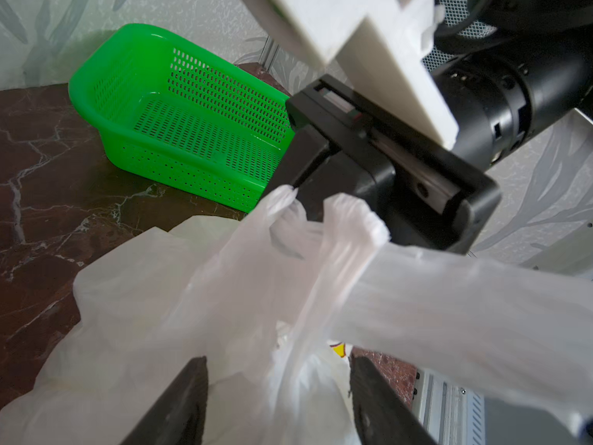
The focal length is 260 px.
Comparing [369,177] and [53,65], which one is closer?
[369,177]

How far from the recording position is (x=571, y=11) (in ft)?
0.327

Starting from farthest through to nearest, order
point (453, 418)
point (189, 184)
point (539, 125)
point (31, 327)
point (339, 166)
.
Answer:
point (453, 418)
point (189, 184)
point (31, 327)
point (539, 125)
point (339, 166)

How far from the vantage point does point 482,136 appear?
4.64 inches

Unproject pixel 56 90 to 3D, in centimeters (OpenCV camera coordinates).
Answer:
(-36.1, -18.6, 36.7)

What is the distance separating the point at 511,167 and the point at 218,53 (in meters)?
0.780

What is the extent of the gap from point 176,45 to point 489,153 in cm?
49.6

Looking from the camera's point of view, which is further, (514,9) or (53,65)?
(53,65)

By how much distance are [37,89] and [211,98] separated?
258 millimetres

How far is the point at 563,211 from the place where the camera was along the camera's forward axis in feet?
2.190

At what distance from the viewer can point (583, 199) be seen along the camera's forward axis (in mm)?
640

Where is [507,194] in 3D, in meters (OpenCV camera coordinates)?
(0.537, -0.068, 0.703)

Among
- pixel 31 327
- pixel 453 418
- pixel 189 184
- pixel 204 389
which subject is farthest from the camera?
pixel 453 418

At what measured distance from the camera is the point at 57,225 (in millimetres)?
279

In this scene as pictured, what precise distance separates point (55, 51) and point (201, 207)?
313 mm

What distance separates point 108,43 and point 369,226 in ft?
1.455

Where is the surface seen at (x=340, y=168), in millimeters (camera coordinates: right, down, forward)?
(17, -20, 103)

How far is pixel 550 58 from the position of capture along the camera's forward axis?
124 mm

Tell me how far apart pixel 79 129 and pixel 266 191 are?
1.315 ft

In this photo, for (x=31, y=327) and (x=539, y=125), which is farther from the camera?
(x=31, y=327)

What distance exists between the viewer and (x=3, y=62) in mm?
333

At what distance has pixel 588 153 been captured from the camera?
603mm

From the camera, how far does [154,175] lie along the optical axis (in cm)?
35.5
